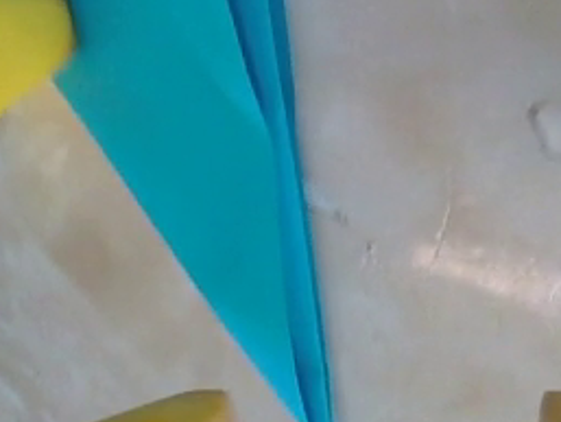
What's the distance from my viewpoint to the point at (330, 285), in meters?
0.163 metres.
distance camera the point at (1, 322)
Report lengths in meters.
0.254 metres.
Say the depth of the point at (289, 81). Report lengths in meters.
0.153 metres.
